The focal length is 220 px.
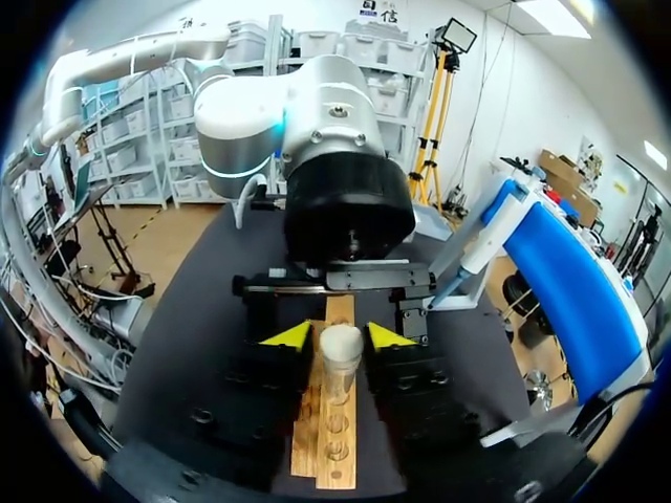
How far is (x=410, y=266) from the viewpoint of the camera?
150 mm

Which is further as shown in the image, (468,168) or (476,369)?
(468,168)

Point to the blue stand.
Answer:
[571,288]

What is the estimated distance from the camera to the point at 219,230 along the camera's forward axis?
51.1cm

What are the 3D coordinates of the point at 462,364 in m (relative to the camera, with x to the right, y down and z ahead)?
(0.205, 0.199, 0.288)

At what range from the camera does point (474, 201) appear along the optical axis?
244.9 cm

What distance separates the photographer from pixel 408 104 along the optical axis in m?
1.689

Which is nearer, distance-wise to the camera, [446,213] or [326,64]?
[326,64]

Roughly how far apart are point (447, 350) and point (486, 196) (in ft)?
0.826

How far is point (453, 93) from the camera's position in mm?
1652

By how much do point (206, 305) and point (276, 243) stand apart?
0.215 metres

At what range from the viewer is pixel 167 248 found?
4.818ft

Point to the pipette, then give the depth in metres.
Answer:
[472,257], 0.218 metres

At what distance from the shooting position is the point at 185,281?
370 mm

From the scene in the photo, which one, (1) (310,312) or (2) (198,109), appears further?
(1) (310,312)

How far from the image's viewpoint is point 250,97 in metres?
0.173

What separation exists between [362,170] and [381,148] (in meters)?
0.099

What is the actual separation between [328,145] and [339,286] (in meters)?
0.104

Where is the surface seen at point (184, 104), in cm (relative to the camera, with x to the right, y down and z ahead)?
(-141.8, -128.2, 132.3)
